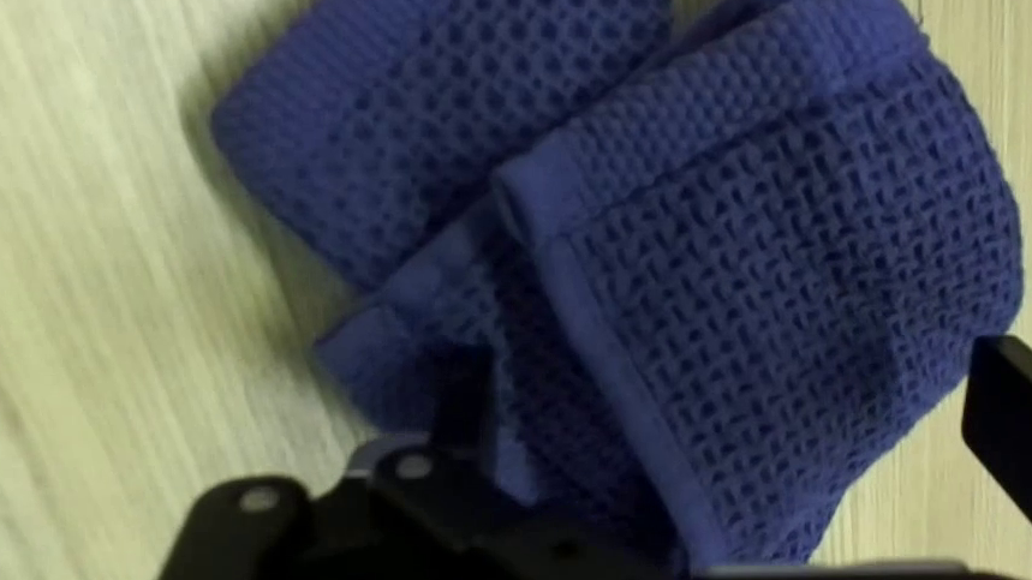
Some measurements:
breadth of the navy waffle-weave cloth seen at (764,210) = 0.084 metres.
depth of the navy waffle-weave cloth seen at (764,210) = 0.155 metres.
